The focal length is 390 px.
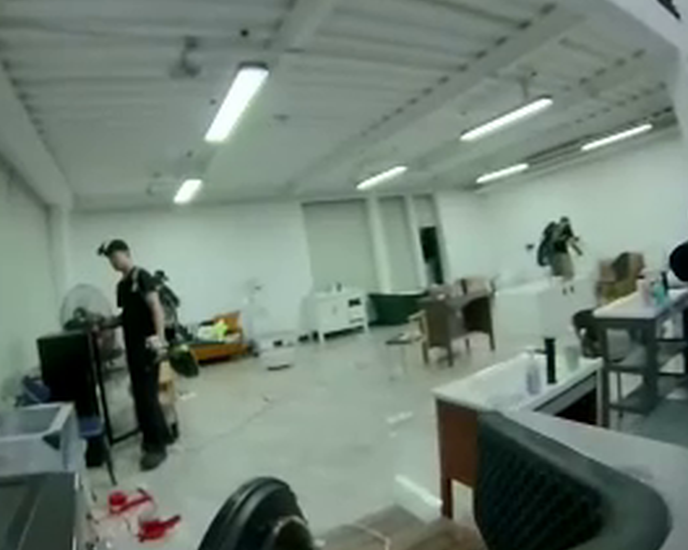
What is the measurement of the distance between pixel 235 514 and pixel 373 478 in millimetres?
2016

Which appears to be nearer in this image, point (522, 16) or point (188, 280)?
point (522, 16)

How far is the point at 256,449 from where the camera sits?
286.4 centimetres

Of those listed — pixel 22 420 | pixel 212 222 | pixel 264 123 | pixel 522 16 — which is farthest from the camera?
pixel 212 222

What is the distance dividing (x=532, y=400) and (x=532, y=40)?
279.8 centimetres

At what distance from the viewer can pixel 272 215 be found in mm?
5556

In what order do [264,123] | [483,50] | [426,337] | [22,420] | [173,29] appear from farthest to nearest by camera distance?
[426,337], [264,123], [483,50], [173,29], [22,420]

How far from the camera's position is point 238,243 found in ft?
17.703

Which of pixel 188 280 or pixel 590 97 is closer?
pixel 590 97

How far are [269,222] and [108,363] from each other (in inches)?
123.64

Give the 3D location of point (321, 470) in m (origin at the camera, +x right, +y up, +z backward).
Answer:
(-0.099, -1.257, -2.462)

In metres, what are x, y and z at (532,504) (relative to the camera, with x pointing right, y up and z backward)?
(0.048, -0.055, -0.091)

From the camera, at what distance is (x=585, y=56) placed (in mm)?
3438

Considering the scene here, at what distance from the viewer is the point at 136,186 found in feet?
15.454

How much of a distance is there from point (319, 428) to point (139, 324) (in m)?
1.685

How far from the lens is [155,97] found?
2.787 m

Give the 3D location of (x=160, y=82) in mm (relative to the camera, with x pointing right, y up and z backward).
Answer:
(-1360, 1498, -2582)

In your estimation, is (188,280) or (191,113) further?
(188,280)

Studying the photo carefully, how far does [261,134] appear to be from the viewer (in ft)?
13.520

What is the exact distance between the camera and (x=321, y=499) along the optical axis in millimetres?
2116

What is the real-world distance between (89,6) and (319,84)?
6.736ft

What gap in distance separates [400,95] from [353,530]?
3656 millimetres

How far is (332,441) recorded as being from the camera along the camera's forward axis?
2.929m
